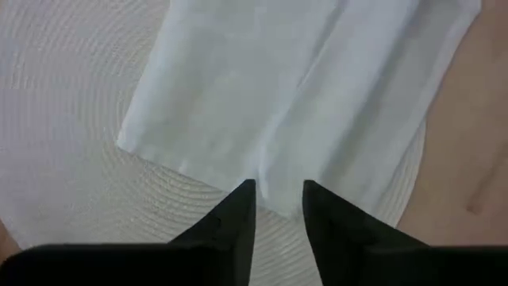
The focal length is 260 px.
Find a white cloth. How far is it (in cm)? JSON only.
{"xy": [288, 86], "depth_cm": 21.3}
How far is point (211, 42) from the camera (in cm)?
20.8
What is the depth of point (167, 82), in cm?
21.0
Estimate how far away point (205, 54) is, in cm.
20.9
